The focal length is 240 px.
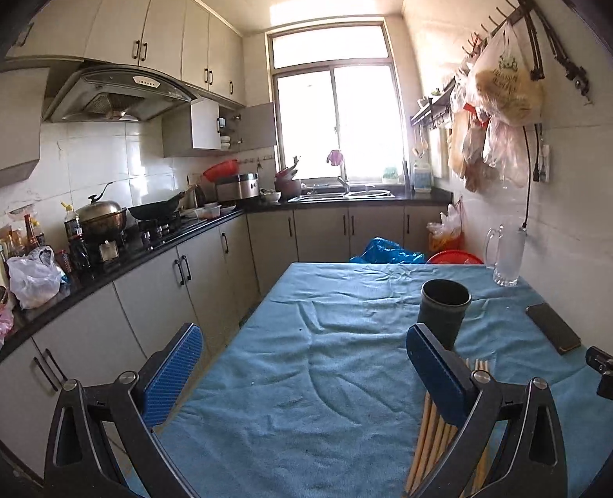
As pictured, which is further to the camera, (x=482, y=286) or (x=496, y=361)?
(x=482, y=286)

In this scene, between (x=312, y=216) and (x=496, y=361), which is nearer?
(x=496, y=361)

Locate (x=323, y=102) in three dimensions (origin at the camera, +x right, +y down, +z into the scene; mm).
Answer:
(160, -1335, 1902)

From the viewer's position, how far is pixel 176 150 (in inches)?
56.36

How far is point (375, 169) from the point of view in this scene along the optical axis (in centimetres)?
198.2

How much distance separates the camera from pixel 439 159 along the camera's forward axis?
4.694 ft

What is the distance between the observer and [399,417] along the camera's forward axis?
0.739 feet

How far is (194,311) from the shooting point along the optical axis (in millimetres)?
1114

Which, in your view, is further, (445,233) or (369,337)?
(445,233)

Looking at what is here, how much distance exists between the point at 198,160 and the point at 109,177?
37.16 inches

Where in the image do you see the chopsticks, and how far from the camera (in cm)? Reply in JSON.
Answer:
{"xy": [432, 437], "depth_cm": 18.4}

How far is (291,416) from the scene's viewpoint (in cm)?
24.5

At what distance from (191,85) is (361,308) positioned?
1629 mm

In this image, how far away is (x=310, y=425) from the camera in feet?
0.76

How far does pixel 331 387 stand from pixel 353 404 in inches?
1.68

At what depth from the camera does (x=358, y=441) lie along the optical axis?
20.2cm

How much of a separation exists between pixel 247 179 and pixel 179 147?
0.57m

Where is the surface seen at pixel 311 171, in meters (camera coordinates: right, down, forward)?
(0.049, -0.705, 2.128)
